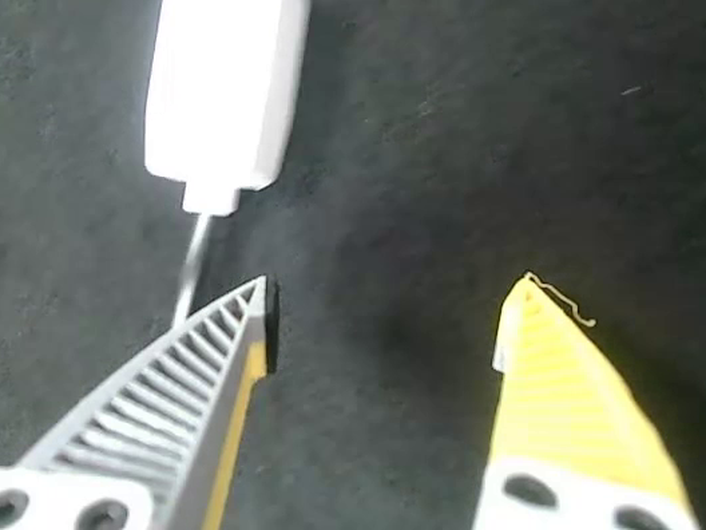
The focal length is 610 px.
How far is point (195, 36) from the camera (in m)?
0.14
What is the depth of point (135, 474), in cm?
7.9
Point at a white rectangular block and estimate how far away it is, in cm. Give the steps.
Pixel: (221, 68)
Edges: (145, 132), (284, 152)
Size in the image = sqrt((284 - 145)**2 + (152 - 132)**2) = 140 px
True size ~ 3.4 cm
Depth = focal length * true size / size in the image = 610 * 3.4 / 140 = 14.8 cm
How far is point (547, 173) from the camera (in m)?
0.13
